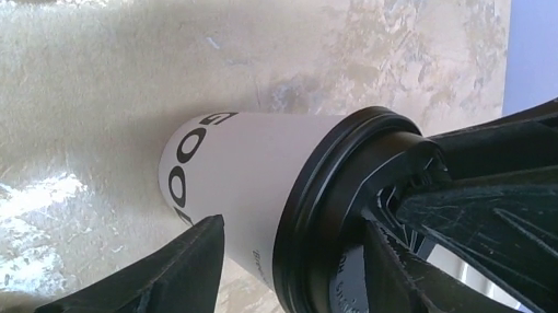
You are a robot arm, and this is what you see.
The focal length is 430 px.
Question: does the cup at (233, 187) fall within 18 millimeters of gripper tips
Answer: No

